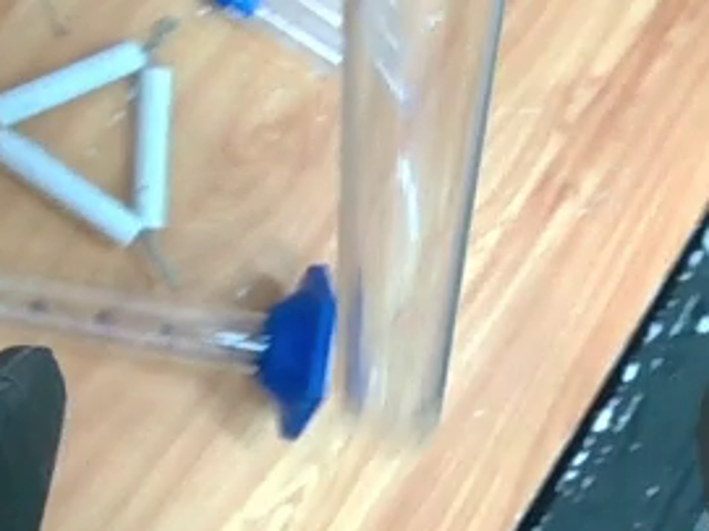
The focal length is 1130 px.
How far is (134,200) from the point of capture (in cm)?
37.9

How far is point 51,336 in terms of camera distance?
0.373 metres

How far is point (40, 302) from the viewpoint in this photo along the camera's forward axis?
0.372 meters

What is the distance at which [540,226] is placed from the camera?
44.4 centimetres

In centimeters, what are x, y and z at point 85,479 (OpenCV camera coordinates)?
(-8.8, 7.0, 37.4)

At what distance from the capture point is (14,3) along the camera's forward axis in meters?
0.374

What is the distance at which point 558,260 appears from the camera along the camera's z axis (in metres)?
0.446

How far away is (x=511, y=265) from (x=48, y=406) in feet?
0.999

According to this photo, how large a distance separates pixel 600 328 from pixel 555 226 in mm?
45

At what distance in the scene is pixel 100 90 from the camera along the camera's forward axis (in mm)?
382

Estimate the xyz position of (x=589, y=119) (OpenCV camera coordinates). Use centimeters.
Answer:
(9.6, -5.9, 45.5)

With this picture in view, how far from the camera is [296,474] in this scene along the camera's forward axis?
40.1 centimetres

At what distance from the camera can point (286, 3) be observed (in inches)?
16.02

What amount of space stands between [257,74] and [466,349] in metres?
0.128

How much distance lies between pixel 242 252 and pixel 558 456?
0.497ft

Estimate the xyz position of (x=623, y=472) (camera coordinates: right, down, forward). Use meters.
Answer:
(0.108, 0.083, 0.451)
